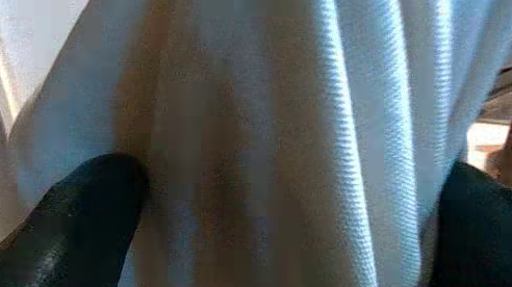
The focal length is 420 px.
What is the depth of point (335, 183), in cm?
6.1
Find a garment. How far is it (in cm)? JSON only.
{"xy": [292, 47], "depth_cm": 6.1}
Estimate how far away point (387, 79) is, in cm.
6.2
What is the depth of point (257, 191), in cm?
7.3
